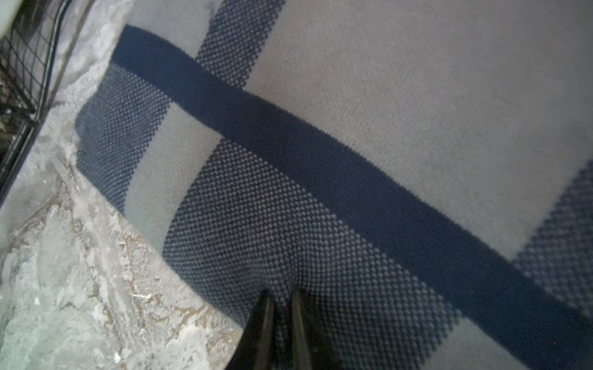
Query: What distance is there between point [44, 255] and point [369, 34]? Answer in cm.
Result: It's about 25.7 cm.
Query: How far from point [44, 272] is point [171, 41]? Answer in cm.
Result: roughly 19.3 cm
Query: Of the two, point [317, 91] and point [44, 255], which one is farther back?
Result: Point [44, 255], by depth.
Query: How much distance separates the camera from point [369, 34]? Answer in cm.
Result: 7.8 cm.
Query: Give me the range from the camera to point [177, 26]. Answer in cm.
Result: Somewhere near 10.1 cm.
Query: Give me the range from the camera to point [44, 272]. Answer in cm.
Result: The camera is 16.0 cm from point [44, 272].
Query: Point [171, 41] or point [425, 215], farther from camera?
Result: Point [171, 41] is further away.
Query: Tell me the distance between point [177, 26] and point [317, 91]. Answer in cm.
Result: Around 7.8 cm, point to point.
